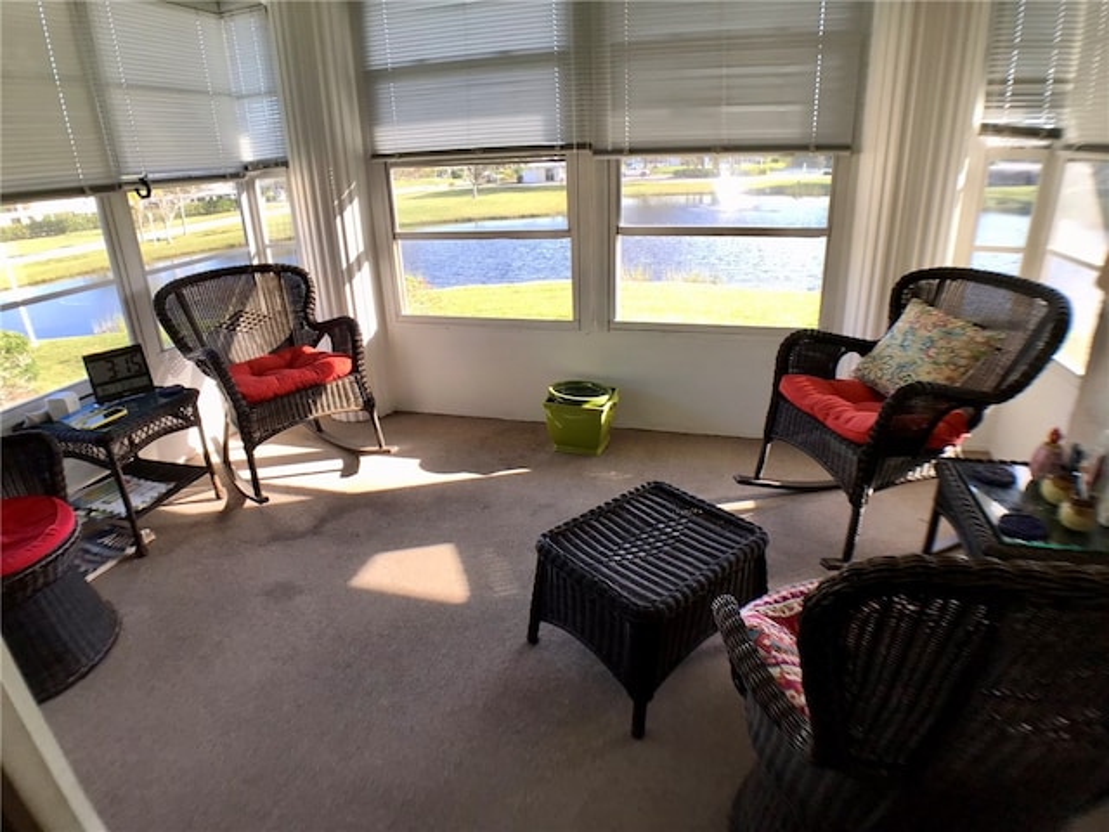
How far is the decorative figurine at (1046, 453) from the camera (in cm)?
195.9
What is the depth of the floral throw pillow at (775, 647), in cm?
142.1
